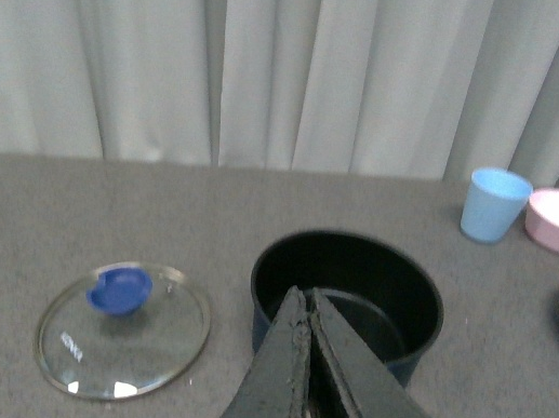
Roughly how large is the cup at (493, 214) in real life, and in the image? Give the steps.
True size ≈ 10.7 cm
Edge pixels: (487, 242), (505, 170)
Size in pixels = √((505 − 487)² + (242 − 170)²) = 74 px
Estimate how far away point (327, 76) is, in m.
0.625
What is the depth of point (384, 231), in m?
0.608
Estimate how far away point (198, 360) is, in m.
0.410
